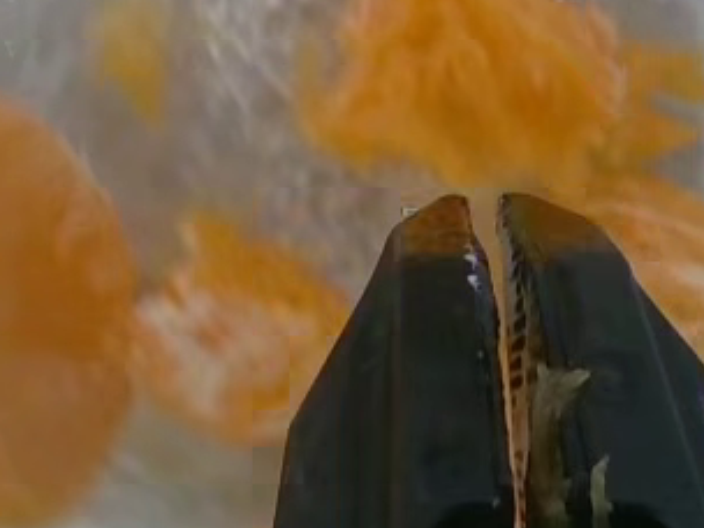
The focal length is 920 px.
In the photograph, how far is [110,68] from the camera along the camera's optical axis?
0.135m

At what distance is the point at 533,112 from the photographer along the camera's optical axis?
0.130 m

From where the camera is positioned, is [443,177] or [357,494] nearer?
[357,494]

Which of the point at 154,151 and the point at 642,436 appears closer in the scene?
the point at 642,436

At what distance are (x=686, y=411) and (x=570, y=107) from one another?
0.232 ft

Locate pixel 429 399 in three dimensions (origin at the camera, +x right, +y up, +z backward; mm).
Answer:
(6, -10, -70)

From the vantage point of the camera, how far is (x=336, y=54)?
0.135 m

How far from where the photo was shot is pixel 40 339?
11.9 centimetres

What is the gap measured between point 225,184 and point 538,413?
7.8cm

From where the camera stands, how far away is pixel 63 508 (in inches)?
4.99

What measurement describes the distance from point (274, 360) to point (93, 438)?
25mm

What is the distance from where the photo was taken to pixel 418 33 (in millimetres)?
130

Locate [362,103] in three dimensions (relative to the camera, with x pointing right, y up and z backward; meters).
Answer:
(0.002, 0.024, -0.133)

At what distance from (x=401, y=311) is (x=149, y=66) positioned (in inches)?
2.93

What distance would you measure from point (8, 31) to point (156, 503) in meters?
0.071

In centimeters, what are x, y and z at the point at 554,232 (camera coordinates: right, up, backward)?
(1.9, 0.3, -8.6)

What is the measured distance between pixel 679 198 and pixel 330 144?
5.4cm

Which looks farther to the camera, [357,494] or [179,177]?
[179,177]

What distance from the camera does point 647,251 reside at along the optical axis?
0.439ft

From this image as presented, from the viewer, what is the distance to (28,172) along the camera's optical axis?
0.118 m

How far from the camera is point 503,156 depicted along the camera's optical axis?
0.433 ft
